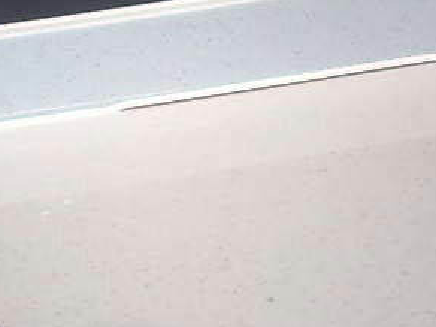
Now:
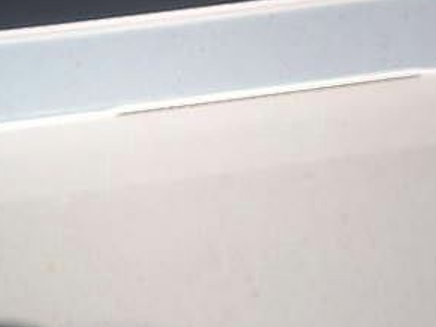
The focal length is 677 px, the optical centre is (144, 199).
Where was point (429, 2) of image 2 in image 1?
out of view
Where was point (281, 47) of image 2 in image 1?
[291, 34]
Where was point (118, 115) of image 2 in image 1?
[123, 110]
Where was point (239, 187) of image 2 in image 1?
[250, 183]
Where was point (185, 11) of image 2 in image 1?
[190, 0]
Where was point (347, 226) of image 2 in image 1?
[365, 223]
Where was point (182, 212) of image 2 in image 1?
[191, 212]
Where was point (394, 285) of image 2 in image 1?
[419, 287]
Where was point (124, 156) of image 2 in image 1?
[129, 153]
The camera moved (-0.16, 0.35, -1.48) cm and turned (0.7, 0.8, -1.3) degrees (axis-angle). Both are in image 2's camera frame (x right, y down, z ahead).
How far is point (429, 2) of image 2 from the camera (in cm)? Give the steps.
Match in image 1: out of view, so can't triangulate
Estimated depth ≈ 41.2 cm
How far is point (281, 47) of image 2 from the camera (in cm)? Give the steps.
Match in image 1: (291, 34)
Lens distortion: small
Without the rotation = (291, 34) rotated by (-0.7, -0.8, 1.3) degrees = (284, 46)
Shift in x = 284 - 281 = 3 px, too small to triangulate
Estimated depth ≈ 41.1 cm
